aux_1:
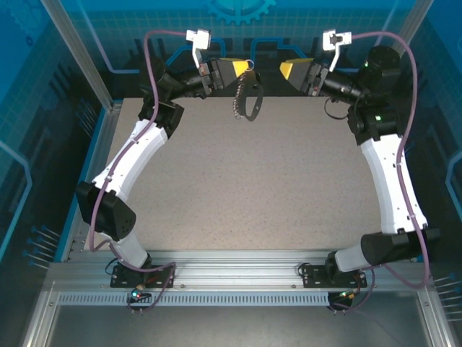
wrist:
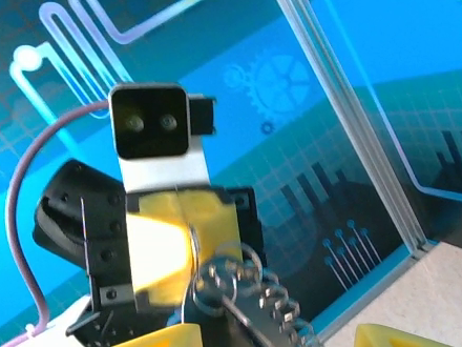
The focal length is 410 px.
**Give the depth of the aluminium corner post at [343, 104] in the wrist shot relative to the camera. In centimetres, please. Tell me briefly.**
The depth is 86.8 centimetres.

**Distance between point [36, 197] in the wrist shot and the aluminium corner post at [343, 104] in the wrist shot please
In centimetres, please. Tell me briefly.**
Somewhere around 62.2 centimetres.

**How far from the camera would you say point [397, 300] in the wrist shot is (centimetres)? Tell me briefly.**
It's about 81.3 centimetres away.

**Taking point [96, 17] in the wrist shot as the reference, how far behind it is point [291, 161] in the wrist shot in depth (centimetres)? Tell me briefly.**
Looks like 13.0 centimetres.

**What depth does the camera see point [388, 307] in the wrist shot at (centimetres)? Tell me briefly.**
Depth: 81.0 centimetres.

